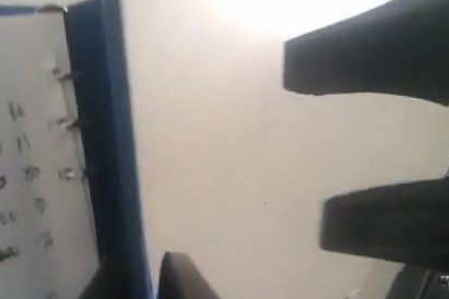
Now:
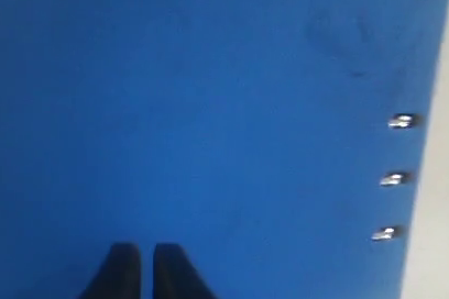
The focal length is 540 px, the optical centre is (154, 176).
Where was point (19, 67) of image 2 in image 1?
out of view
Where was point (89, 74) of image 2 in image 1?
out of view
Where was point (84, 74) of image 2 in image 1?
out of view
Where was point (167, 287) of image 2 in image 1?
on the gripper
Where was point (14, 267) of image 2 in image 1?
out of view
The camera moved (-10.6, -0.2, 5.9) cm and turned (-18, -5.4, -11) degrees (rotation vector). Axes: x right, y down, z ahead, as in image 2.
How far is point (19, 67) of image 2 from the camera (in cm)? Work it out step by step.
Match in image 1: out of view, so can't triangulate
Depth by eye ~ 11.8 cm
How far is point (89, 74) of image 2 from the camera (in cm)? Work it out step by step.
Match in image 1: out of view, so can't triangulate
Depth by eye ~ 12.7 cm
